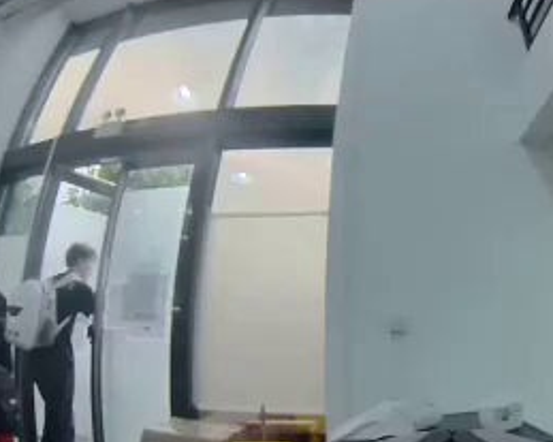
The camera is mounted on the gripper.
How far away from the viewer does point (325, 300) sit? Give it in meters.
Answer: 1.65 meters
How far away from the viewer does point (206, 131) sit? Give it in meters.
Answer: 2.54 meters
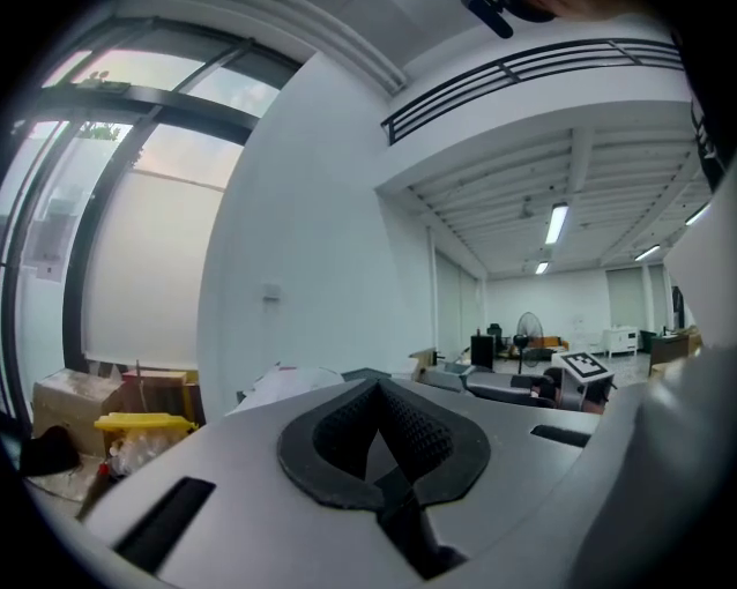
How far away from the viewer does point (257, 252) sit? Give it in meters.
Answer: 0.88 meters
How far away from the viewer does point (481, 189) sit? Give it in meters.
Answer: 1.76 meters
